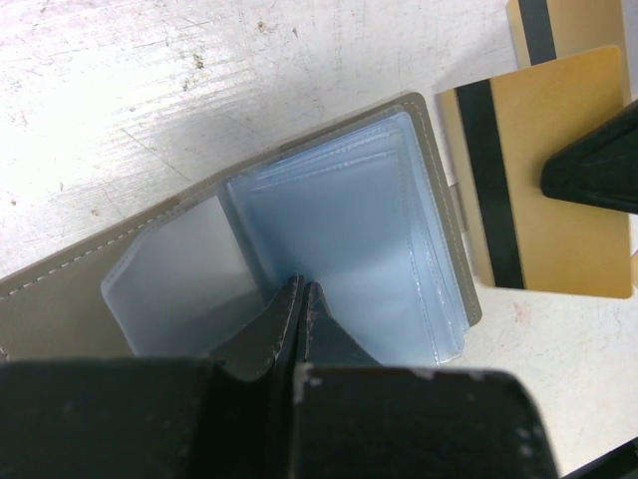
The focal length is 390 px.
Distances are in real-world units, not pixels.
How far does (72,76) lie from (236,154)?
5.4cm

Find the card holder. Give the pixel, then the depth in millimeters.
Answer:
(369, 200), 149 millimeters

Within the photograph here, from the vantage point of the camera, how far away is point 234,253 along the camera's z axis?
144 mm

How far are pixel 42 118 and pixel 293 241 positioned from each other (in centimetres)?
8.9

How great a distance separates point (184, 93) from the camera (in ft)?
0.417

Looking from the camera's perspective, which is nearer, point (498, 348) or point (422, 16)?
point (422, 16)

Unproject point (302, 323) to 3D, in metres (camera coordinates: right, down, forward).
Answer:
(-0.004, 0.020, 0.099)

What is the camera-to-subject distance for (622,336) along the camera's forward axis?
0.216 meters

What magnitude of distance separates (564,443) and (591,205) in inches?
6.98

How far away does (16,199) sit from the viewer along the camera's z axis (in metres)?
0.122

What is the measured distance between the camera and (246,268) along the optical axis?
0.147 metres

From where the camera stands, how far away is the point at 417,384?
0.105ft

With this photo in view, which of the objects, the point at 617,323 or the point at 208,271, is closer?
the point at 208,271

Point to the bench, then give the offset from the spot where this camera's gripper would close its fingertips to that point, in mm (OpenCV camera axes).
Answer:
(150, 80), offset (-48, -69, -26)

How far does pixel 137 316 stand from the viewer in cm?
14.1

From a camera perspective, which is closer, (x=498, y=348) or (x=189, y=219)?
(x=189, y=219)

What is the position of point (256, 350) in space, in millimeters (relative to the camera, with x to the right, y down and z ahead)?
(-12, 22, 81)

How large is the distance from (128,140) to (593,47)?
18.8cm

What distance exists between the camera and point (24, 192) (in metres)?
0.122
